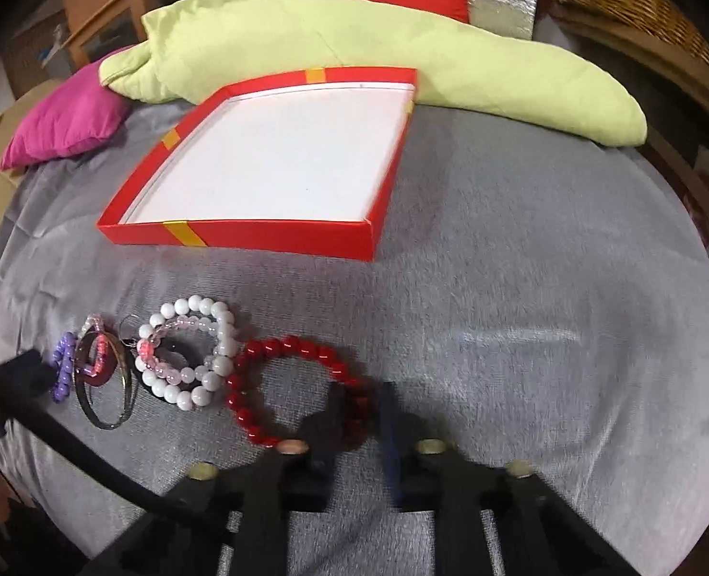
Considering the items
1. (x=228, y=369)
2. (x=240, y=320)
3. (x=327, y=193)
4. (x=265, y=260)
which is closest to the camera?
(x=228, y=369)

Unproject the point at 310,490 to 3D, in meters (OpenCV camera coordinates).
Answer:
(-0.012, 0.053, 0.064)

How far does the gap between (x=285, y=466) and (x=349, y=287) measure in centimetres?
10.3

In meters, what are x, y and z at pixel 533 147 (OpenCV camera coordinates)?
(0.185, -0.151, 0.242)

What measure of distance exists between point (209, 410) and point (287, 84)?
1.218ft

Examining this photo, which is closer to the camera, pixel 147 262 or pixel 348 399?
pixel 348 399

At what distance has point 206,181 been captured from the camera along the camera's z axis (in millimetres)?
227

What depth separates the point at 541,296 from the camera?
0.146 metres

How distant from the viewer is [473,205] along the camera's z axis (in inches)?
7.42

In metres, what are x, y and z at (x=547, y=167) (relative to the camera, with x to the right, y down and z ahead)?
(0.182, -0.120, 0.222)

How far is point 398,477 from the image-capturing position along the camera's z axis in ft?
0.222

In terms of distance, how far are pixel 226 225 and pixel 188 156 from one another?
0.189m

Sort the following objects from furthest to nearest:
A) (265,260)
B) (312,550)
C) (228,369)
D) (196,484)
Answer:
(265,260) > (228,369) > (312,550) > (196,484)

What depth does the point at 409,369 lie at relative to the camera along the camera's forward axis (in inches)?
5.13

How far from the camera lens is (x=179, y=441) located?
117mm

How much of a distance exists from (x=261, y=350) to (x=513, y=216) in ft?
0.604

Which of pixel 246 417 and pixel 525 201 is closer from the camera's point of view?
pixel 246 417

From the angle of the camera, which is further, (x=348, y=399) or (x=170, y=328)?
(x=170, y=328)

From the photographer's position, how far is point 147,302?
166mm

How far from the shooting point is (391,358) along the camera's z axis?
134 millimetres

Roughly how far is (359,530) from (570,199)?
279 millimetres

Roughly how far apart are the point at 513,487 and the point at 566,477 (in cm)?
8.1

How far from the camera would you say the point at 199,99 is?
1.064 ft
